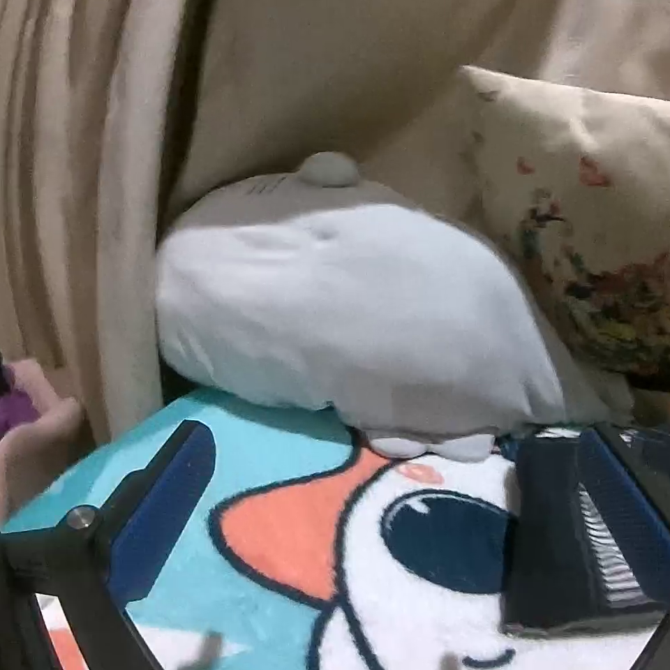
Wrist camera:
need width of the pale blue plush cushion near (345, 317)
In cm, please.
18.8 cm
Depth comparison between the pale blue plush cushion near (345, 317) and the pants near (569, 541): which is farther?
The pale blue plush cushion
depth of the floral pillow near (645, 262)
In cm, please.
28.5 cm
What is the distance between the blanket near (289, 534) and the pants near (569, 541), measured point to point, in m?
0.164 m
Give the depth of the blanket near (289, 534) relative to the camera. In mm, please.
229 mm
